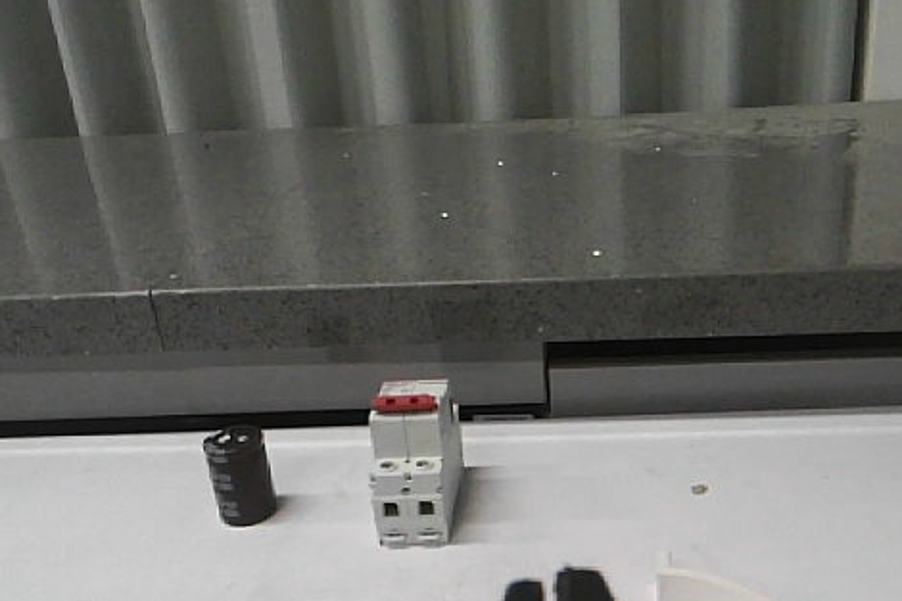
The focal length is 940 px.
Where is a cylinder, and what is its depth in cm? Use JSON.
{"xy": [235, 452], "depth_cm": 48.4}
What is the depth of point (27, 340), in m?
0.573
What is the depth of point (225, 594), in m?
0.448
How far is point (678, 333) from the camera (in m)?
0.548
